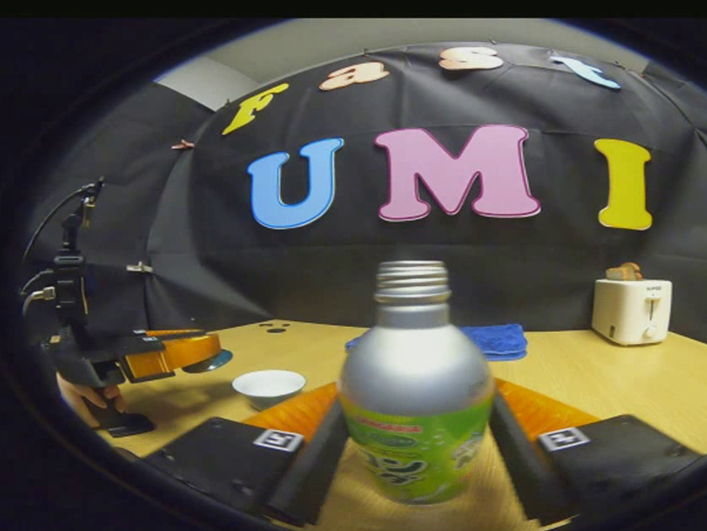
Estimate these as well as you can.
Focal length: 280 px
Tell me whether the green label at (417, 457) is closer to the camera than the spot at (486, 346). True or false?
True.
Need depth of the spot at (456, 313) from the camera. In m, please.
0.579 m.
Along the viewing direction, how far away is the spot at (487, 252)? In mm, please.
529 mm.
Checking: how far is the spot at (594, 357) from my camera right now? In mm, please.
279 mm.
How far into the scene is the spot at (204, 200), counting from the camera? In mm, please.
746 mm.
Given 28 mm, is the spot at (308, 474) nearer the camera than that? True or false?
False.
